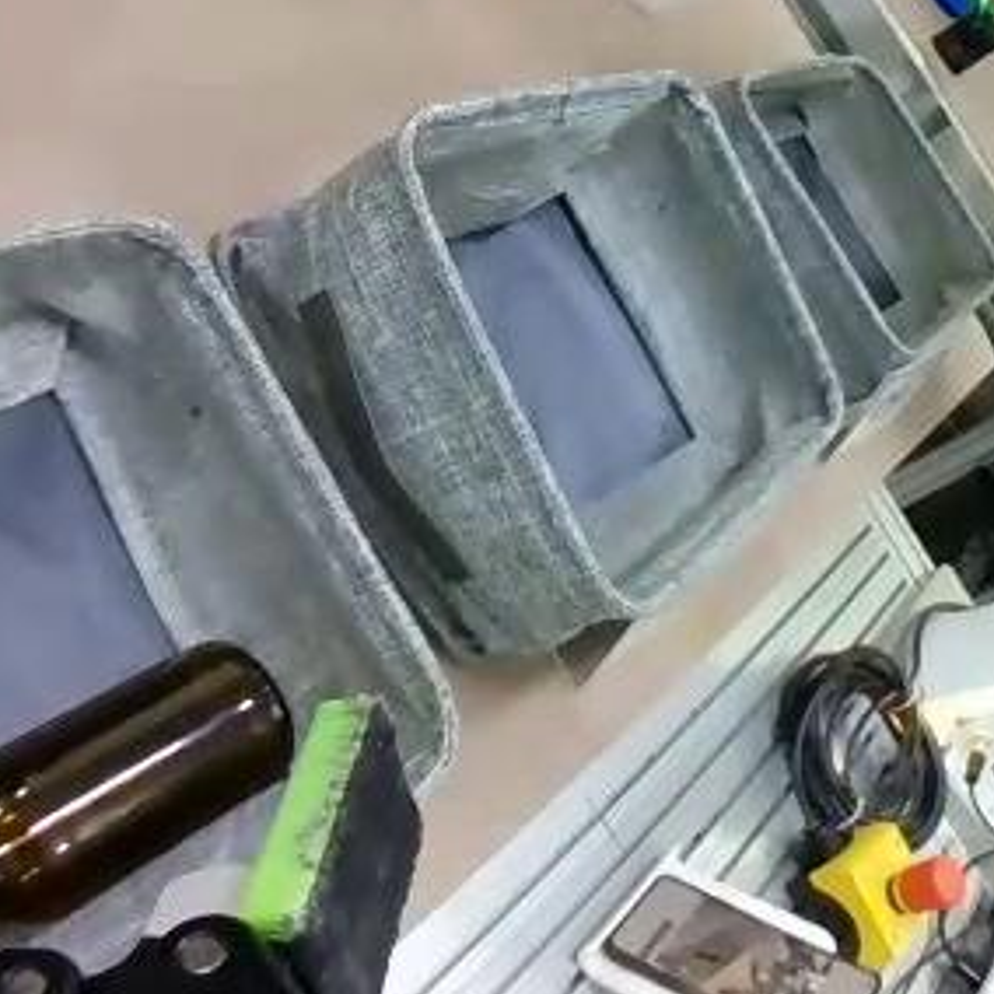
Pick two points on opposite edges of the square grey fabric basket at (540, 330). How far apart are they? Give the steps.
Actual span ~ 22.6 cm
Opposite edges: (422, 113), (687, 578)
Apparent span = sqrt((687 - 422)**2 + (578 - 113)**2) = 535 px
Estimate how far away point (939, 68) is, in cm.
196.8
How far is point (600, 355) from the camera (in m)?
0.696
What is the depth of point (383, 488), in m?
0.492
